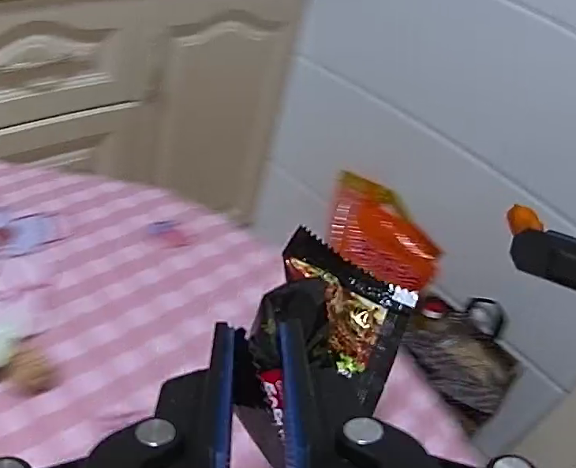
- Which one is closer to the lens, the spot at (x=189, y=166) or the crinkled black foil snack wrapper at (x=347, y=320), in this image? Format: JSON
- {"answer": "crinkled black foil snack wrapper at (x=347, y=320)"}
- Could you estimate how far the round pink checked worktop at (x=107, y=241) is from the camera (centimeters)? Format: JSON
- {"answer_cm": 31.5}
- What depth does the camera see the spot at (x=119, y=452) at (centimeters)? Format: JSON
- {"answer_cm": 7.0}
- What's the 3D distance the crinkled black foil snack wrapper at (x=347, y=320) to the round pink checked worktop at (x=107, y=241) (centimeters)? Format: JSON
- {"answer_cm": 21.7}
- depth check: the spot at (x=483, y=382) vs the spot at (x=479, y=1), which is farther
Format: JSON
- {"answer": "spot at (x=483, y=382)"}
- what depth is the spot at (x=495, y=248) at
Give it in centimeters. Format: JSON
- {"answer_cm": 90.2}
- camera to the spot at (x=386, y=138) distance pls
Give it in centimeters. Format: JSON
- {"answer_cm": 100.2}
